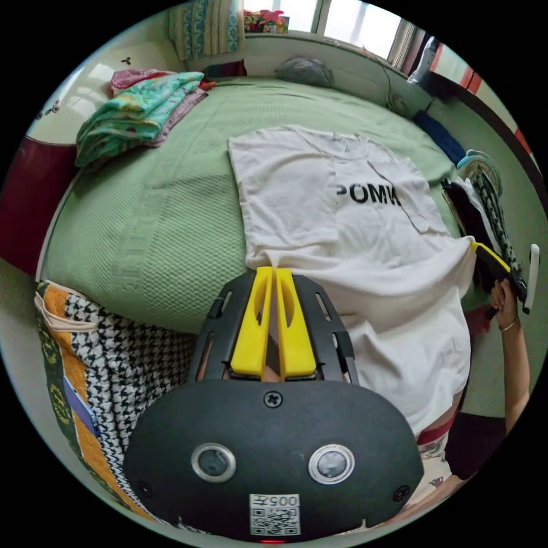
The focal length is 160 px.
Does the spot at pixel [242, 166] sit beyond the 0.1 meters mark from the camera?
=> yes
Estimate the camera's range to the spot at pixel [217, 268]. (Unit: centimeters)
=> 21.7 centimeters
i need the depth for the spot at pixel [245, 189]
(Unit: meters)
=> 0.228 meters
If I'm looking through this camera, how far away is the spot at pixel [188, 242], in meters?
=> 0.224 meters
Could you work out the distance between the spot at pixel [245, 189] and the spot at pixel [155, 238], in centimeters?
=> 16.9 centimeters
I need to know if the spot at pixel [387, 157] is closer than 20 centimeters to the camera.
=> no
